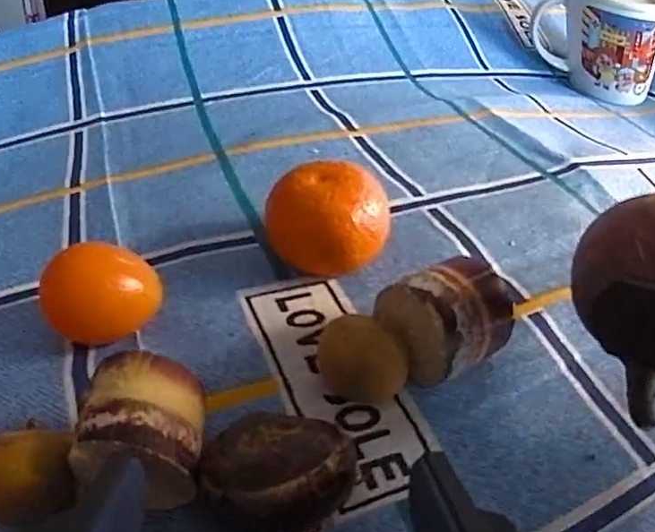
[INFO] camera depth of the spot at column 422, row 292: 152 millimeters
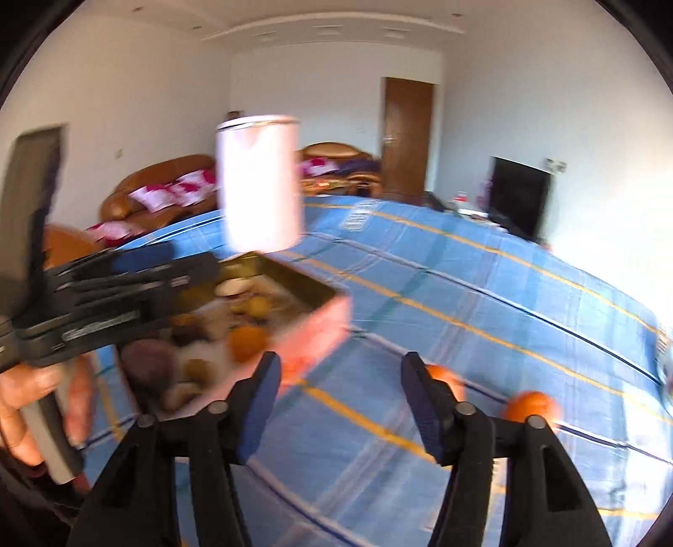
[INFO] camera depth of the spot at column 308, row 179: 2933 millimeters
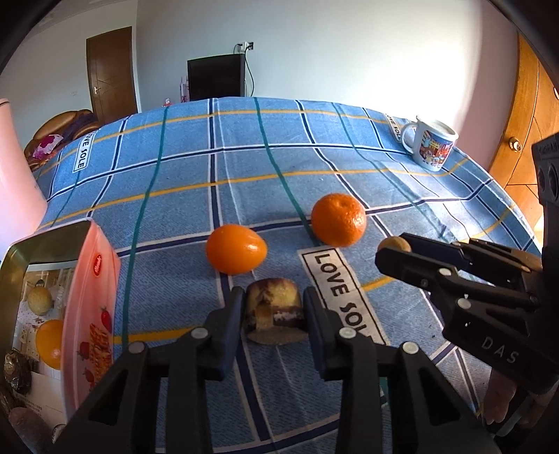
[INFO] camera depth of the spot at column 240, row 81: 1185 millimeters
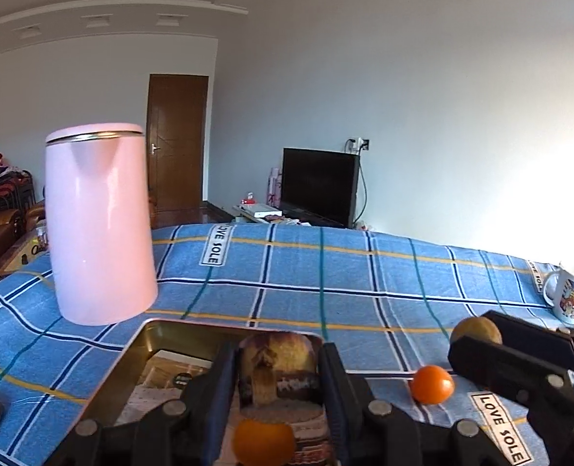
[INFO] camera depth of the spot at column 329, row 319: 331 millimeters
